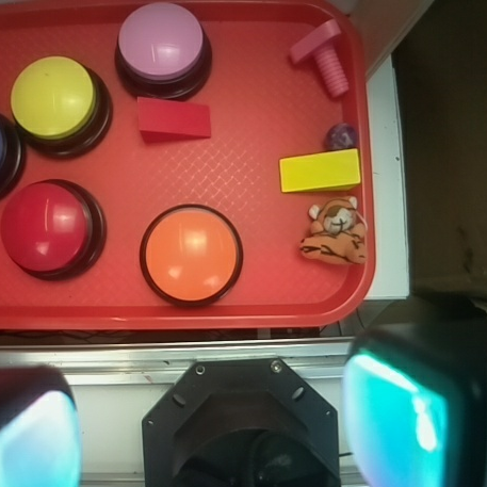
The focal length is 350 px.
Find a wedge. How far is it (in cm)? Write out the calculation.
Pixel: (321, 172)
Opposite edges: (280, 174), (359, 168)
Apparent span = sqrt((359 - 280)^2 + (174 - 168)^2) = 79 px
True span ≈ 6.5 cm
Distance = focal length * true span / apparent span = 350 * 6.5 / 79 = 28.8 cm
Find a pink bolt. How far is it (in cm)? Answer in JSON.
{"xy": [324, 55], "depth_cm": 30.2}
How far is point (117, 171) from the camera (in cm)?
30.9
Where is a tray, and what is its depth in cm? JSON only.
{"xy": [144, 304], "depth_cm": 30.4}
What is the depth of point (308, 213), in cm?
30.8
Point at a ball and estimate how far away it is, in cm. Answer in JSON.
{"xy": [342, 138], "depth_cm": 29.4}
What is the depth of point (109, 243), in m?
0.306
